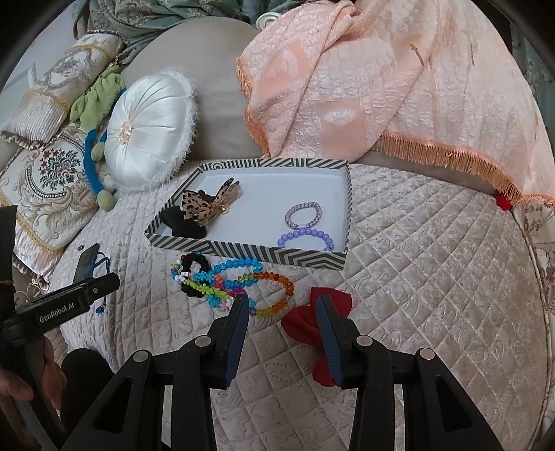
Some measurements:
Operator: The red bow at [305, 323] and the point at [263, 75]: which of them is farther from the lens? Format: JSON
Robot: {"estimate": "point at [263, 75]"}
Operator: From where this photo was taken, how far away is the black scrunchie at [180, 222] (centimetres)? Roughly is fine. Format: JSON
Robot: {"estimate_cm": 31}
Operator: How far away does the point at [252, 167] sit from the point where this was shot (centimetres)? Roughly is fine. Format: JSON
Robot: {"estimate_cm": 43}
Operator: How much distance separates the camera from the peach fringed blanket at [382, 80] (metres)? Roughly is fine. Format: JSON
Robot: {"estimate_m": 0.28}
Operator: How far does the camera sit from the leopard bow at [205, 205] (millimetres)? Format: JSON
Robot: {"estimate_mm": 342}
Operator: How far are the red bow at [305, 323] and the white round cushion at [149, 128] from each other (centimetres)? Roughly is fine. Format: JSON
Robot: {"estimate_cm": 56}
